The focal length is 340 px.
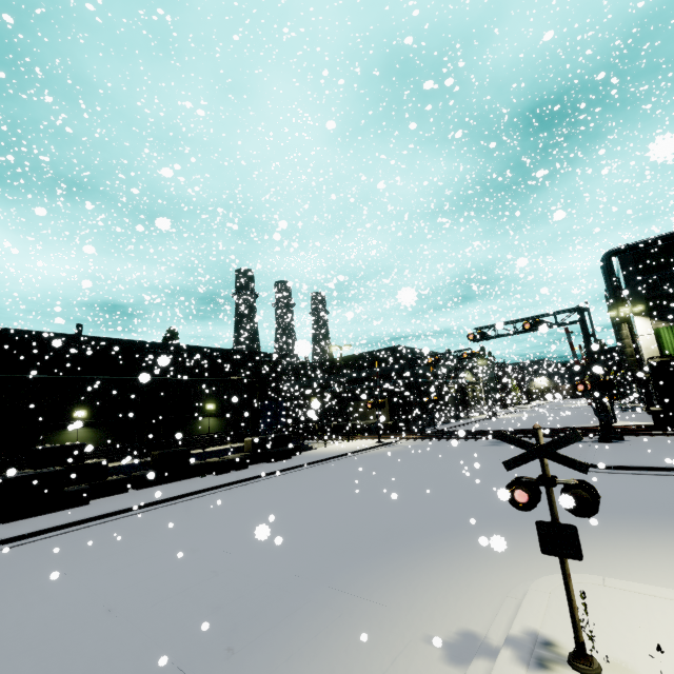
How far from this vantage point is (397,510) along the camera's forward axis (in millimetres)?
11969

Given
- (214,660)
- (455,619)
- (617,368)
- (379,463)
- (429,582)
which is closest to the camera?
(214,660)

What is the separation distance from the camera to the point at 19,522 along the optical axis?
44.5ft

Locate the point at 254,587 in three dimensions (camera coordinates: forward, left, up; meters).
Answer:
(7.44, 1.82, -5.52)

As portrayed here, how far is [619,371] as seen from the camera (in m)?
75.5

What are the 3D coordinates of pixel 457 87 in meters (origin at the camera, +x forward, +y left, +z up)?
(12.41, -4.44, 9.17)

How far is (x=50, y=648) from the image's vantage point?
593 cm

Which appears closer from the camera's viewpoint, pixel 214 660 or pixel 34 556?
pixel 214 660

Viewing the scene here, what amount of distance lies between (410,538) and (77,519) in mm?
12885

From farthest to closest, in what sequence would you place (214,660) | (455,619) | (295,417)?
(295,417)
(455,619)
(214,660)

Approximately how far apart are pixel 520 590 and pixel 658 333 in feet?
108

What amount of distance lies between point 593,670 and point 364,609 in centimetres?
355

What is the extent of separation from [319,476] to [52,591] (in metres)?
12.8

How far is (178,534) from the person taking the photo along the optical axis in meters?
11.4

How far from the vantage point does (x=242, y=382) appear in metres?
28.0

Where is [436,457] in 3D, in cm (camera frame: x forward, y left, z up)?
(2234, -660, -799)

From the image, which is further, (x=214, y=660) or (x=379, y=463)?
(x=379, y=463)

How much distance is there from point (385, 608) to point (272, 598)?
92.5 inches

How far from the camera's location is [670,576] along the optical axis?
256 inches

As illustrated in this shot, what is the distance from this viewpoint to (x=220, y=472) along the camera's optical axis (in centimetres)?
2111

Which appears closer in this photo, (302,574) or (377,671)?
(377,671)

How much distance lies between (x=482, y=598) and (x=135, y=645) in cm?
624

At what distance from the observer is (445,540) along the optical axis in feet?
29.6
